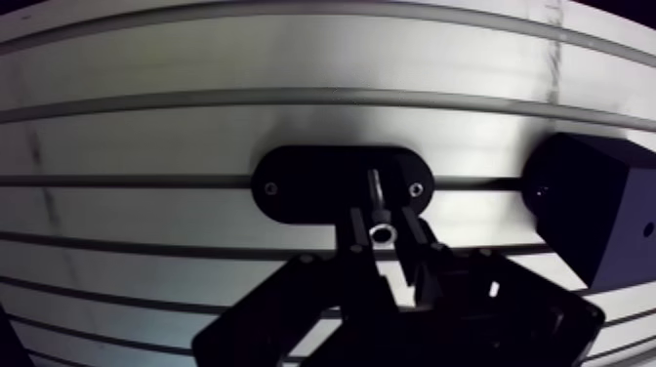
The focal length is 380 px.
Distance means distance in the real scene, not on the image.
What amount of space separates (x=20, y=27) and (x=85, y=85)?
7.4 centimetres

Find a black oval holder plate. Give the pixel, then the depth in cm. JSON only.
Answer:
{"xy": [303, 186], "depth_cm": 20.6}

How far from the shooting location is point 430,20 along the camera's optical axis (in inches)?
7.26

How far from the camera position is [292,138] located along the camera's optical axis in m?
0.209

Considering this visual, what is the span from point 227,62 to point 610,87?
25.0cm

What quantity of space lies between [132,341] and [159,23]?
0.250 meters

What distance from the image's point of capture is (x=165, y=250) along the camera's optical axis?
0.242 m

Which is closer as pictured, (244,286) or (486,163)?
(486,163)

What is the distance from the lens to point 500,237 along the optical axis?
23.3 cm

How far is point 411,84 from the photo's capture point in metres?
0.196

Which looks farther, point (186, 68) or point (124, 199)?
point (124, 199)

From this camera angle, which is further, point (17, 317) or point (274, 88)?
point (17, 317)

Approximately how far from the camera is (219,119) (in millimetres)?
205

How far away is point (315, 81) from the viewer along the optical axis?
0.196 metres

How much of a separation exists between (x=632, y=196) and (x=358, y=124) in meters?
0.161

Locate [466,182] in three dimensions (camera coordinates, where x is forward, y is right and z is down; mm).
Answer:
(224, 96, -3)

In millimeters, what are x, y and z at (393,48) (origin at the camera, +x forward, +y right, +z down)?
(189, 43, -75)

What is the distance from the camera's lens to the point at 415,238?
0.147 metres
